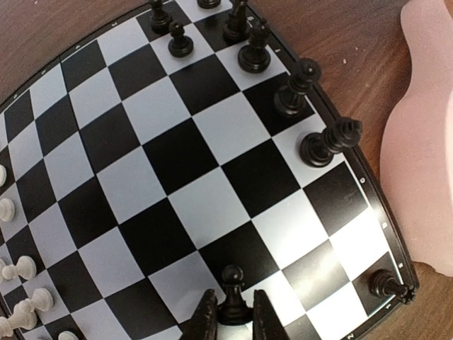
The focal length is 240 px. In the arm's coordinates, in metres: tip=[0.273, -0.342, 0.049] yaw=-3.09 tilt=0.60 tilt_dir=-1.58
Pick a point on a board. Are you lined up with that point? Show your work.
Board: pixel (177, 184)
Spot straight below the gripper: (235, 300)
Error right in the image ≈ -0.029 m
Error up in the image ≈ 0.054 m
Image right, in the arm's axes = (cos(yaw), sin(yaw)) = (cos(-3.09), sin(-3.09)) = (-0.999, -0.052)
Image up, in the arm's axes = (-sin(yaw), cos(yaw)) = (0.052, -0.999)
Move = error right * image right + error up * image up = -0.029 * (-0.999, -0.052) + 0.054 * (0.052, -0.999) = (0.032, -0.052) m
New position = tip + move = (0.273, -0.342) + (0.032, -0.052) = (0.305, -0.394) m
Distance to move = sqrt(0.032^2 + (-0.052)^2) = 0.061 m
Lined up (within 0.02 m)? 0.061 >= 0.02, so no
